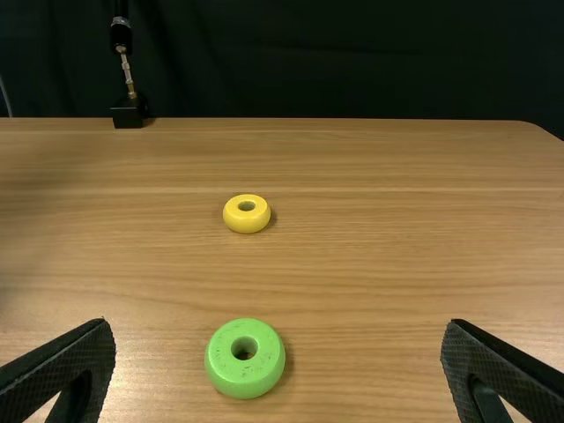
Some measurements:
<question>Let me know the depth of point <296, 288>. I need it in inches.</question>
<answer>11.6 in</answer>
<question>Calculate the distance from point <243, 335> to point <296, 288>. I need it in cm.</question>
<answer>7.5 cm</answer>
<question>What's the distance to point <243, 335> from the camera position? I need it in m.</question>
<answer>0.233 m</answer>
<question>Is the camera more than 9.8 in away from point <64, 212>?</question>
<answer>yep</answer>
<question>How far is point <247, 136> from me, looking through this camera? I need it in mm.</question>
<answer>541 mm</answer>
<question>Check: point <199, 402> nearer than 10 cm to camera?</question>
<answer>nope</answer>
